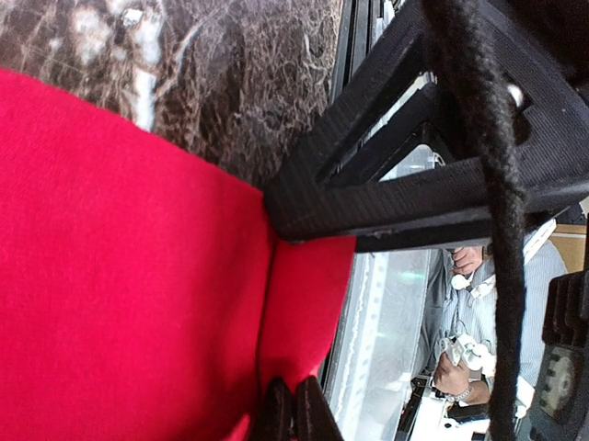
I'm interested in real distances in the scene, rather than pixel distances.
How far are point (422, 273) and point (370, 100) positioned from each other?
0.447 m

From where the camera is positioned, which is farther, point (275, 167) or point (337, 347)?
point (337, 347)

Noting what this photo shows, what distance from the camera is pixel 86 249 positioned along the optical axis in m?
0.044

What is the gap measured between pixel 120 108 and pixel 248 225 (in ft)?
0.142

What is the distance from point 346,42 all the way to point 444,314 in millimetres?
873

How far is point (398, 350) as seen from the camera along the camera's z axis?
1.054 feet

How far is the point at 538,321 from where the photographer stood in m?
0.693

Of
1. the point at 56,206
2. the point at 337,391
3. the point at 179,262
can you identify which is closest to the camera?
the point at 56,206

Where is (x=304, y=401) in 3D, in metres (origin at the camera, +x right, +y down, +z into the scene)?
(0.004, 0.046, 0.071)

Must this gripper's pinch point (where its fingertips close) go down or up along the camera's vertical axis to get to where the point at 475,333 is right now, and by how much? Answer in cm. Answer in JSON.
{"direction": "down", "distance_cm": 28.3}

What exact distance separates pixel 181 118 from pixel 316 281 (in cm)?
5.5

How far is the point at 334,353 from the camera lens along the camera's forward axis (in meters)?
0.154

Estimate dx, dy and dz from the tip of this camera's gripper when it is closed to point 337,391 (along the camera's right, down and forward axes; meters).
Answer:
(0.026, 0.042, 0.065)

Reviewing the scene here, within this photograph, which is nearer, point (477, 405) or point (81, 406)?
point (81, 406)

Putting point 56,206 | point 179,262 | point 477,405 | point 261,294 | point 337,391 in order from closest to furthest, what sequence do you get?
point 56,206
point 179,262
point 261,294
point 337,391
point 477,405

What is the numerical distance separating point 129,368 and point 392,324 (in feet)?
0.855

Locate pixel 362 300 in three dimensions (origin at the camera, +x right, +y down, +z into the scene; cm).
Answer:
(4.3, 4.5, 17.5)

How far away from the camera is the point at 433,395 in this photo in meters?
0.725

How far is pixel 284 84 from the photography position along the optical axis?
0.101m

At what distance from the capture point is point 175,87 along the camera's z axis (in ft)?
0.205

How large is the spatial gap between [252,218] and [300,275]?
2.1cm

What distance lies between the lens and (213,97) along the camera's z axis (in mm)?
73

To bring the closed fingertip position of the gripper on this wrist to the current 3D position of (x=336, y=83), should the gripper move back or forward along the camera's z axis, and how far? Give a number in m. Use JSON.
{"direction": "forward", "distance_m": 0.048}

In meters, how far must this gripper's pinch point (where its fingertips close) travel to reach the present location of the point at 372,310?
0.119

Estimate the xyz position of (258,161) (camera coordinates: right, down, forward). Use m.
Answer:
(-0.008, -0.018, 0.091)

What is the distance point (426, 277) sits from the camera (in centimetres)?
53.9

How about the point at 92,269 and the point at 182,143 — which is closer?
the point at 92,269
